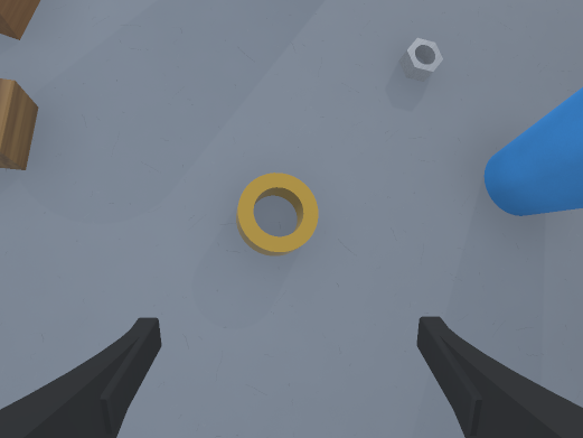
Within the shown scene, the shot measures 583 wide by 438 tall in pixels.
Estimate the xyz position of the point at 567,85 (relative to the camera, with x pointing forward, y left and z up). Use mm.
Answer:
(336, -233, 112)

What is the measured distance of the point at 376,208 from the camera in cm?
27.6

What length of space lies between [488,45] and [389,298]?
23.0 cm

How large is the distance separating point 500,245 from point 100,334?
28.1cm

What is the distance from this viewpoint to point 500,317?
0.28m

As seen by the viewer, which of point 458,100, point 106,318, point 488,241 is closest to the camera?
point 106,318

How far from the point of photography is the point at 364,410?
243 millimetres

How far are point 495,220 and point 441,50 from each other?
0.14 m

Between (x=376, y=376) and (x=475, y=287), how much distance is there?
0.10m

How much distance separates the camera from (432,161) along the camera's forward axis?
29.3cm

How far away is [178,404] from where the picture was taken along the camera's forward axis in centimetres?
22.2

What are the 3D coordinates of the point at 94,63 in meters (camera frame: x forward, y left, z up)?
(0.258, 0.134, 0.105)

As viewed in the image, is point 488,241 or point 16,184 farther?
point 488,241

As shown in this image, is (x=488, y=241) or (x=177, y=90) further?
(x=488, y=241)

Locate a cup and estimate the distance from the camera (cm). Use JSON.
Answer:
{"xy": [570, 154], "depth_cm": 22.0}

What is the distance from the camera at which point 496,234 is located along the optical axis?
291 millimetres

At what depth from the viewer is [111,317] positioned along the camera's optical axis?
0.737 feet

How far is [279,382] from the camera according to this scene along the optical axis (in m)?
0.24

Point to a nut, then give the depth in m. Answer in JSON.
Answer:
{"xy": [424, 54], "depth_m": 0.307}
